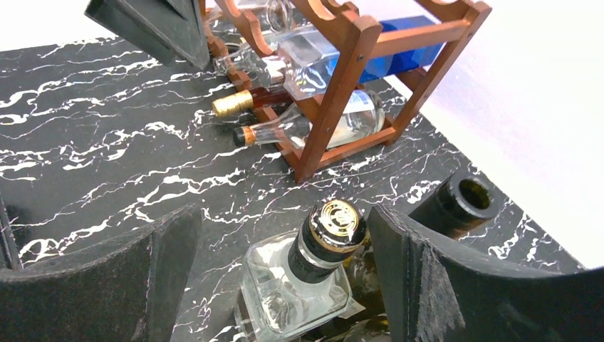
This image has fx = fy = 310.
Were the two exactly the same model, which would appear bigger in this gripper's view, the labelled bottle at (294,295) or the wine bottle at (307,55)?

the labelled bottle

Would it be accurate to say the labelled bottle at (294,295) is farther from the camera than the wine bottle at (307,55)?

no

